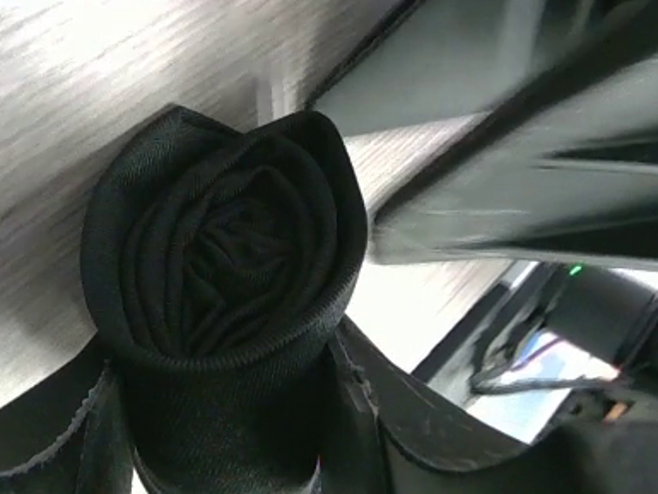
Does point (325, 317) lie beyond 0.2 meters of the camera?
nope
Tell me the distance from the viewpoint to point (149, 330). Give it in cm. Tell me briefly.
Along the camera's viewing axis, point (149, 330) is 10.9 centimeters out.
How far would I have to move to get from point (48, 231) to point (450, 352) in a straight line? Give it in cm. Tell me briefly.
distance from point (48, 231) to point (450, 352) is roughly 30.5 centimeters
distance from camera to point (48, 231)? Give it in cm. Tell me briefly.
From the viewpoint of this photo, point (48, 231) is 12.2 centimeters away.
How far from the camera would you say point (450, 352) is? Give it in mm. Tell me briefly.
Point (450, 352) appears at a camera distance of 395 millimeters.
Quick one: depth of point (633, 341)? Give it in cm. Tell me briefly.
The estimated depth of point (633, 341) from the camera is 45.3 centimeters.
